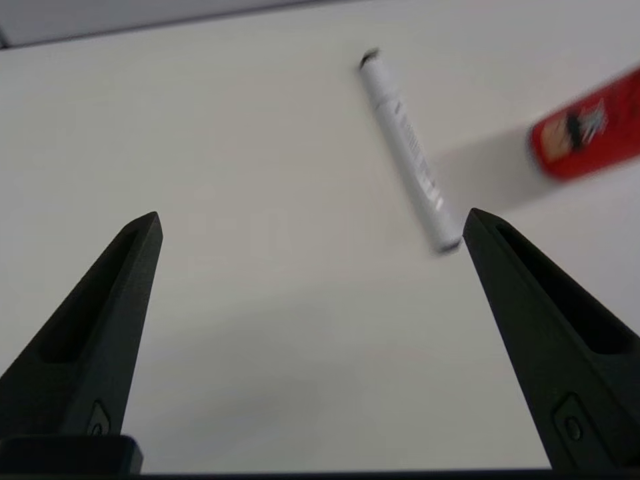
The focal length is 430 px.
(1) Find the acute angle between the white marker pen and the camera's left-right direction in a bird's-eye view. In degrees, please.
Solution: 68°
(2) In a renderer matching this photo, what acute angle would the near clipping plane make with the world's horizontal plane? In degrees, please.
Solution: 20°
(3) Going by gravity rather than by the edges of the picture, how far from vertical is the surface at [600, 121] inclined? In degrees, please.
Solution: 4°
